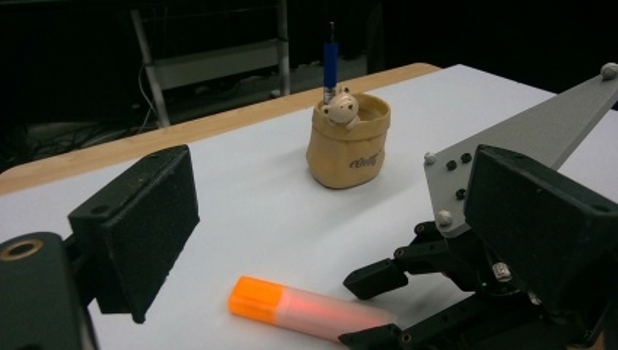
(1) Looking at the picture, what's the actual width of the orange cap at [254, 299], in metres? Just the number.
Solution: 0.033
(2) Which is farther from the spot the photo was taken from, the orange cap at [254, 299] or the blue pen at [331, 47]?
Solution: blue pen
